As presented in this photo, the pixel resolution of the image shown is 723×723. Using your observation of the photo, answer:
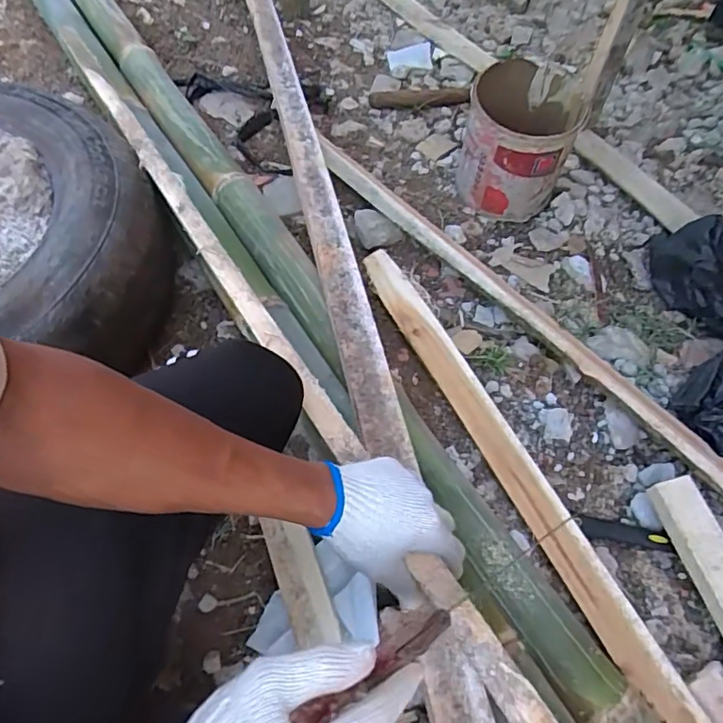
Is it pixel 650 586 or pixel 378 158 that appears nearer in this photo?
pixel 650 586

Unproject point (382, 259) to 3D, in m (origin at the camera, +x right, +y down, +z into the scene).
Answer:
(0.033, -0.157, 0.820)

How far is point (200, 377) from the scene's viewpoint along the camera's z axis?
1.662ft

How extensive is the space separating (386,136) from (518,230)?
0.323 meters

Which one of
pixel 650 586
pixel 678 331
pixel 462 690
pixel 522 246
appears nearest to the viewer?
pixel 462 690

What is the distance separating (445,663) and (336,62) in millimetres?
1145

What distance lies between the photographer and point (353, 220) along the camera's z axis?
2.935 feet

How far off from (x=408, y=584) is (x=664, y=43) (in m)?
1.425

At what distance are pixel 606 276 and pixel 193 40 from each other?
98.5 centimetres

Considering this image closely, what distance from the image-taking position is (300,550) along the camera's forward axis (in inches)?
23.51

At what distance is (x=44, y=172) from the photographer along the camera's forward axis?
699 millimetres

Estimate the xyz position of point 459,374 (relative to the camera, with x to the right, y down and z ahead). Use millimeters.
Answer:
(133, 17, 723)

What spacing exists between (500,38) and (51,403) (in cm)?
136.1

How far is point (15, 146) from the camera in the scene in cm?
69.6

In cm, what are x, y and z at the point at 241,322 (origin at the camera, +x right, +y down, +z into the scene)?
(-15.6, -5.1, 69.5)

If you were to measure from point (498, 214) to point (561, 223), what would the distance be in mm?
118

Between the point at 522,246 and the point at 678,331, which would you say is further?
the point at 522,246

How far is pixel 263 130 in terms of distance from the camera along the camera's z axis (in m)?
1.010

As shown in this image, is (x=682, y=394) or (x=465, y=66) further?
(x=465, y=66)

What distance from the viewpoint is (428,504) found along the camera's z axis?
0.448 meters

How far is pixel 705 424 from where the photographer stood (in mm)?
709

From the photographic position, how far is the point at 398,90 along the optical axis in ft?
3.549

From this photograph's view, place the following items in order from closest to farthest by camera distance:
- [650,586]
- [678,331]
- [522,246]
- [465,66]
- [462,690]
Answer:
[462,690] < [650,586] < [678,331] < [522,246] < [465,66]
